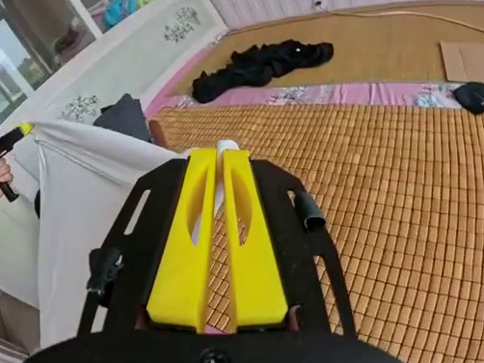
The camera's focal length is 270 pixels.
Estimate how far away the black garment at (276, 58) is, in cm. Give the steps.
True size ≈ 67.9 cm
Endpoints: (192, 89), (325, 42)
Size in the image = √((325 − 192)² + (89 − 42)²) = 141 px
Depth = focal length × true size ÷ size in the image = 270 × 67.9 ÷ 141 = 130.0 cm
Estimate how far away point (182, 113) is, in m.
1.30
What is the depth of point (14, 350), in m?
1.04
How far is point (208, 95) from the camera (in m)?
1.28
